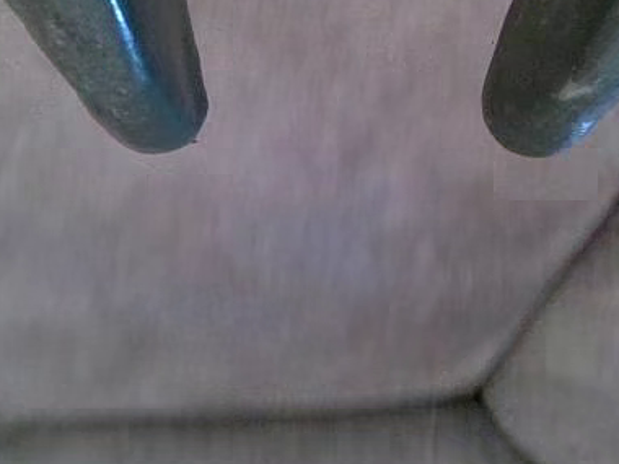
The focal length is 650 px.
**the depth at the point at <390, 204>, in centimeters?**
39.2 cm

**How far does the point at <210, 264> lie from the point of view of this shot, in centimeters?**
41.5 cm

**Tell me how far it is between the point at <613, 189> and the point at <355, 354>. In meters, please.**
0.233 m

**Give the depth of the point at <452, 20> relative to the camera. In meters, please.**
0.310 m

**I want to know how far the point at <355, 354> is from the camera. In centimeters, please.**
52.0 cm

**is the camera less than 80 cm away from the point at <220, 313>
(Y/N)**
Y

